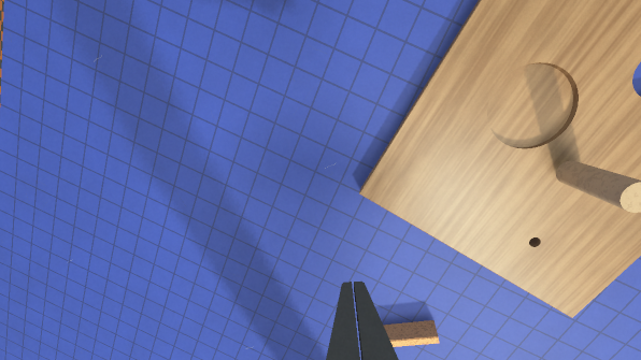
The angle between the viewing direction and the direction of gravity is 17°.
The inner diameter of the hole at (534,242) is 8 millimeters.
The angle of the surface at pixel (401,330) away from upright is 0°.
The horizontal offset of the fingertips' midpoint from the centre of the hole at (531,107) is 127 millimeters.
